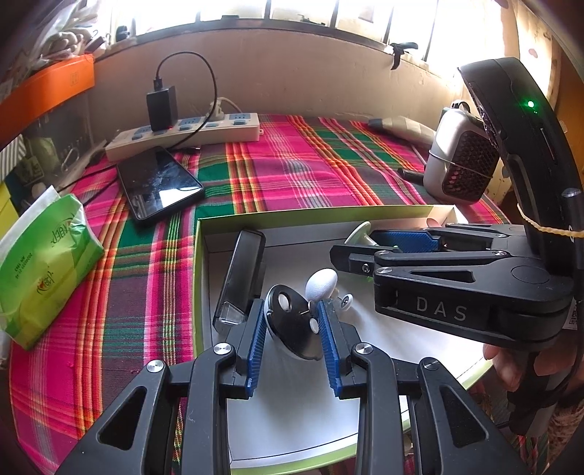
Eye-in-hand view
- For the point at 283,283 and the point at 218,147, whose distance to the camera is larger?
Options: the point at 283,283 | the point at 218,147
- the point at 218,147
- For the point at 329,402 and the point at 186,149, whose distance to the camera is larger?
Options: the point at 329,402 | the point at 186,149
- the point at 186,149
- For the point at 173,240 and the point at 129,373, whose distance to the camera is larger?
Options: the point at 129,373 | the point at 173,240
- the point at 173,240
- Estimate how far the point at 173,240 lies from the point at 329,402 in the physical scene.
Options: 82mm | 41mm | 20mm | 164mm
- 164mm
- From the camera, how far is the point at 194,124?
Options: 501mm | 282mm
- 282mm
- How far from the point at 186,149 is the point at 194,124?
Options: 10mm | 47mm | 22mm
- 47mm
